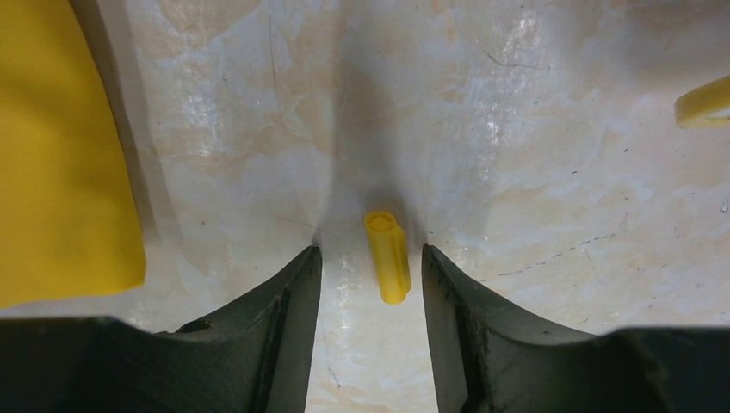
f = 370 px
i wonder if the yellow cap at <386, 236> is wider than 0.024 metres
Answer yes or no.
=> no
Estimate depth: the yellow cap at <386, 236>. Measure in m.
=> 0.137
